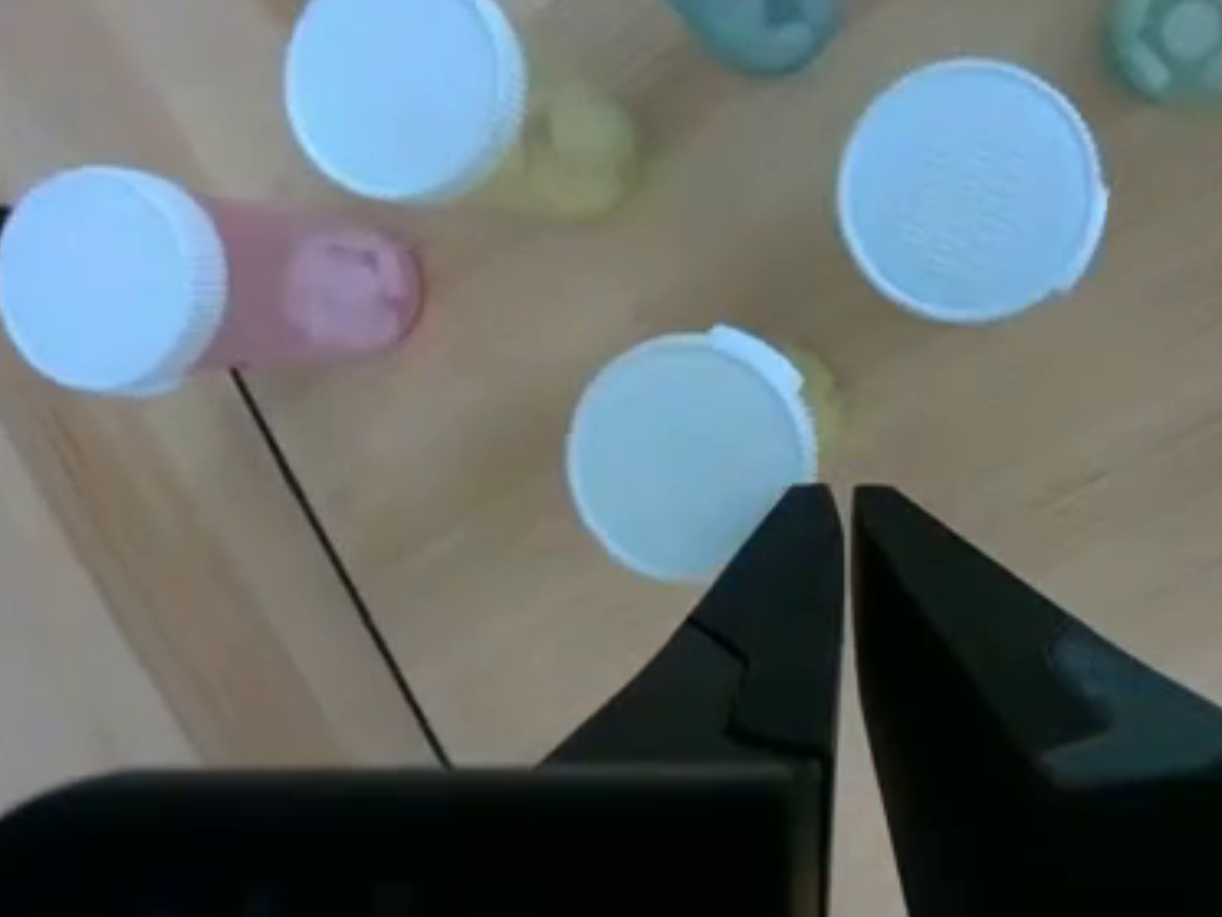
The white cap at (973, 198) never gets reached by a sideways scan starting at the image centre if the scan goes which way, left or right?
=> left
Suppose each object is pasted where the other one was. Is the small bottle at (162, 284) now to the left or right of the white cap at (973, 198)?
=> right
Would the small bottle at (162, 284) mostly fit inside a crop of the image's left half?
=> yes
